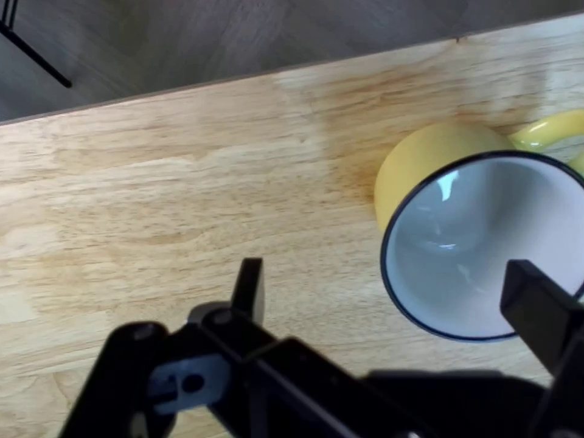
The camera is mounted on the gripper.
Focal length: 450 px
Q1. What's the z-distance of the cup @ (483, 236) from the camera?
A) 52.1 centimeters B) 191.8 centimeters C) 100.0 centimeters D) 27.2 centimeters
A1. D) 27.2 centimeters

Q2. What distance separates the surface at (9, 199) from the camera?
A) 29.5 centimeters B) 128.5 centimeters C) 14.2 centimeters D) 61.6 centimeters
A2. A) 29.5 centimeters

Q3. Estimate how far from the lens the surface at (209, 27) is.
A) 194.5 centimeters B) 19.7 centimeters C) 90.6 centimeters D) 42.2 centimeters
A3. C) 90.6 centimeters

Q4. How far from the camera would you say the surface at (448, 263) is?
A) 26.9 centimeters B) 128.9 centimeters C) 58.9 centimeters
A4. A) 26.9 centimeters

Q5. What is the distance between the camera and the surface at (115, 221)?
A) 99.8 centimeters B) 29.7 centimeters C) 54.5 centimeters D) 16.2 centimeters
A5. B) 29.7 centimeters

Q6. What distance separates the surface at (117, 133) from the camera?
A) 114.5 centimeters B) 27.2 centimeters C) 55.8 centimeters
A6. B) 27.2 centimeters

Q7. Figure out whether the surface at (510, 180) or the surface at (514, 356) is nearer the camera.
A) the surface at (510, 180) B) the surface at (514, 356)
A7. A) the surface at (510, 180)

